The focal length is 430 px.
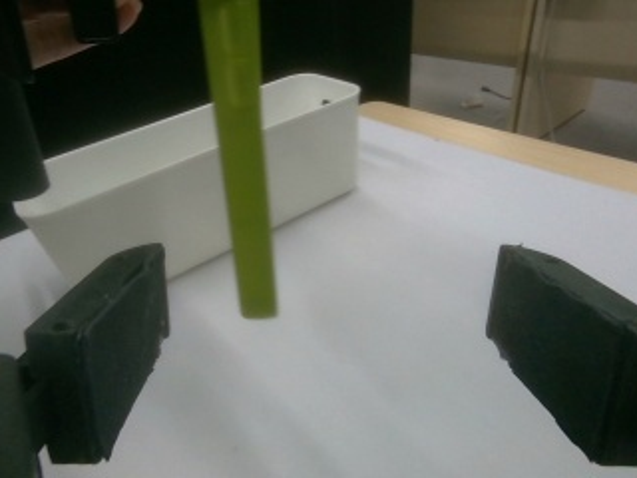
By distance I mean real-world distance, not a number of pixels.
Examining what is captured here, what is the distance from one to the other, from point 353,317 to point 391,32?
129.3 cm

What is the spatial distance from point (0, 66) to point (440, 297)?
0.27 metres

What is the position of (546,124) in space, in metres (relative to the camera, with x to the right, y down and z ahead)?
(0.951, -0.480, 1.870)

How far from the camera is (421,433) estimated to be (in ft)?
0.73

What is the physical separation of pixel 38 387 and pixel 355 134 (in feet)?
1.14

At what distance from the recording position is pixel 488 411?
22.8 cm

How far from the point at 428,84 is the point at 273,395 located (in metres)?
2.70

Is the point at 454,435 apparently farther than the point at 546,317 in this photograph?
Yes

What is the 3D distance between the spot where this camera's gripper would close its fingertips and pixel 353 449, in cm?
14.6

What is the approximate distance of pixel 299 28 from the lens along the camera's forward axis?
3.732ft

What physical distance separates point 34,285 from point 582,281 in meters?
0.39

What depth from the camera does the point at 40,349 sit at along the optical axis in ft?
0.20

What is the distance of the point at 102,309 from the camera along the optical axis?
67 millimetres

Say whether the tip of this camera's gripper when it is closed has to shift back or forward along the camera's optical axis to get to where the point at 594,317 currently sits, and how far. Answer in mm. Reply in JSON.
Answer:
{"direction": "back", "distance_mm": 38}

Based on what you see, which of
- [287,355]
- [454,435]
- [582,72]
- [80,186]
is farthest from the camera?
[582,72]

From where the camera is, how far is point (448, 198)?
0.39m

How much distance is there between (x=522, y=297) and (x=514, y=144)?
458mm

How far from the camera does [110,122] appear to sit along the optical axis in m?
0.83

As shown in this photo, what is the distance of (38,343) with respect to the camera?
6.0 centimetres

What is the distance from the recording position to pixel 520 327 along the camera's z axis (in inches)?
3.65

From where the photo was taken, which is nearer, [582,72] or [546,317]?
[546,317]

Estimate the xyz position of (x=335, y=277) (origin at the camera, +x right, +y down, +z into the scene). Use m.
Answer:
(0.012, 0.029, 0.322)

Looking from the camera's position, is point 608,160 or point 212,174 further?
point 608,160

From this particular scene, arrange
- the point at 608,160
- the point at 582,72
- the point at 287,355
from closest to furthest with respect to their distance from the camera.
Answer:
the point at 287,355
the point at 608,160
the point at 582,72

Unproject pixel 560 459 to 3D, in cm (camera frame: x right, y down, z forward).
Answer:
(11.1, 10.2, 20.7)

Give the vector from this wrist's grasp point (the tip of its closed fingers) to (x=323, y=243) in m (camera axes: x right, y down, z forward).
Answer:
(0.002, -0.002, 0.243)

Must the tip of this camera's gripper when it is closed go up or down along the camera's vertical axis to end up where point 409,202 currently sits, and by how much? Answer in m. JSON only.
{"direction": "up", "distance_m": 0.039}
